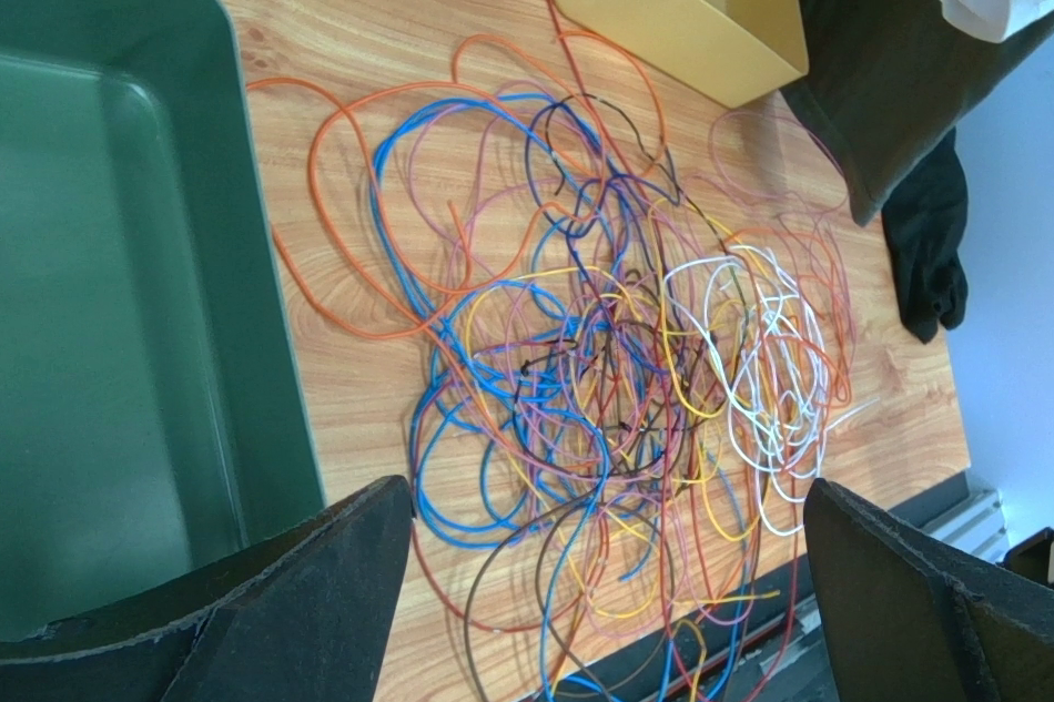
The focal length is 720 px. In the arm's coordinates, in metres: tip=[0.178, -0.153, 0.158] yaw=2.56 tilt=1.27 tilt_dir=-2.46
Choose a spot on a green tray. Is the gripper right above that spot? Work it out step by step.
Green tray: at (104, 453)
Where the gripper would land: (304, 537)
Gap right in the image ≈ -0.064 m
Gap up in the image ≈ 0.020 m
Image right, in the arm's axes = (cos(yaw), sin(yaw)) = (cos(2.56), sin(2.56)) = (-0.836, 0.549)
Image up, in the arm's axes = (-sin(yaw), cos(yaw)) = (-0.549, -0.836)
Move = gap right * image right + gap up * image up = -0.064 * (-0.836, 0.549) + 0.020 * (-0.549, -0.836) = (0.043, -0.052) m
New position = tip + move = (0.178, -0.153) + (0.043, -0.052) = (0.221, -0.205) m
Distance to move = sqrt(0.043^2 + (-0.052)^2) = 0.067 m
Lined up (within 0.02 m)? 0.067 >= 0.02, so no
